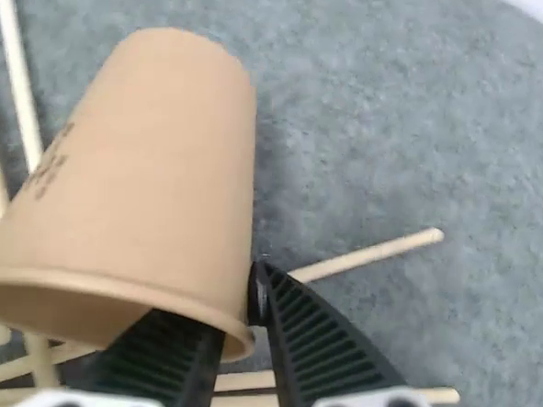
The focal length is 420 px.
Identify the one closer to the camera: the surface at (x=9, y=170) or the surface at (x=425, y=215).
the surface at (x=9, y=170)
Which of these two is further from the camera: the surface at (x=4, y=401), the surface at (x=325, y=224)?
the surface at (x=325, y=224)
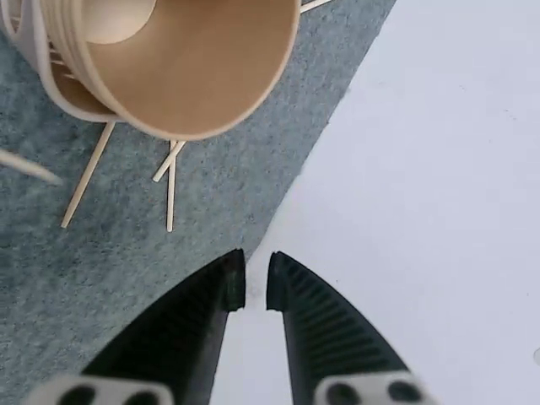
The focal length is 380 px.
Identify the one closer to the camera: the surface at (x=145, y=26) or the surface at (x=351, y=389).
the surface at (x=351, y=389)
